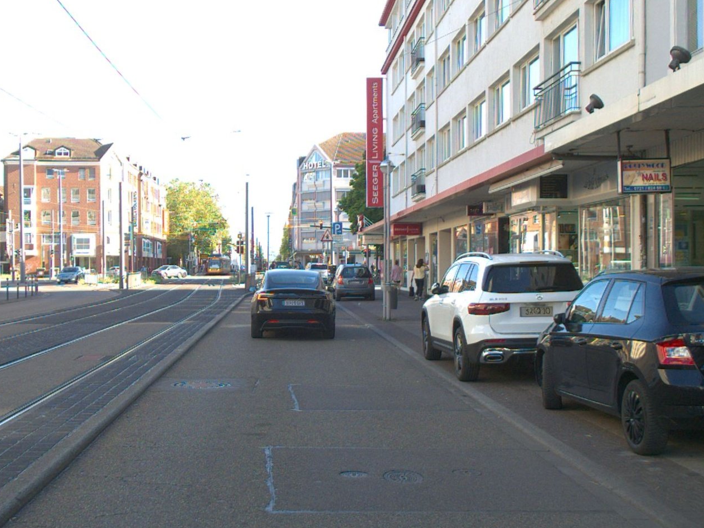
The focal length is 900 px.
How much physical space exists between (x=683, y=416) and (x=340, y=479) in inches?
108

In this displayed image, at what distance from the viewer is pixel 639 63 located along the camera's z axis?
17.0 m

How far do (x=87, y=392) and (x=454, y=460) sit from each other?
4.85 metres

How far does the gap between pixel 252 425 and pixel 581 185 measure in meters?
12.9

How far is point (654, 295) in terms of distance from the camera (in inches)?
299

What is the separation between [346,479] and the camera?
6570mm

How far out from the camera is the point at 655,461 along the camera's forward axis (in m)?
7.10

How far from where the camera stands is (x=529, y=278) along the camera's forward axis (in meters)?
11.8

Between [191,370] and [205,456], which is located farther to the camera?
[191,370]

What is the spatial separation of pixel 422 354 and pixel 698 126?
5.56 metres

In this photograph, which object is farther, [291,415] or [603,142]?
[603,142]

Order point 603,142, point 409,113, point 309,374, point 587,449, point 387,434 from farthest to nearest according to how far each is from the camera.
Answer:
point 409,113, point 603,142, point 309,374, point 387,434, point 587,449

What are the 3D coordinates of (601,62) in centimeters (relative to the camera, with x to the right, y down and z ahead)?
(508, -393, 1878)

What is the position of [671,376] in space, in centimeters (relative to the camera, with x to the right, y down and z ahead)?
(243, 82, 702)

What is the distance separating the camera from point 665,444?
734 cm

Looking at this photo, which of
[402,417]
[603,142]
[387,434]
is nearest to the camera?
[387,434]

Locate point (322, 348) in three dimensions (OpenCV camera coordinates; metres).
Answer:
(-0.56, 1.51, 16.89)

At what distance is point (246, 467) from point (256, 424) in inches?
72.4

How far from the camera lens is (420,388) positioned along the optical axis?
11448 millimetres

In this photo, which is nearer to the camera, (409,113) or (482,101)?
(482,101)

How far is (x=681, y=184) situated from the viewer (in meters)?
16.2

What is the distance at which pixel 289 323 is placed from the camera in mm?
18575

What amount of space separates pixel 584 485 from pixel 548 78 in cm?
1713
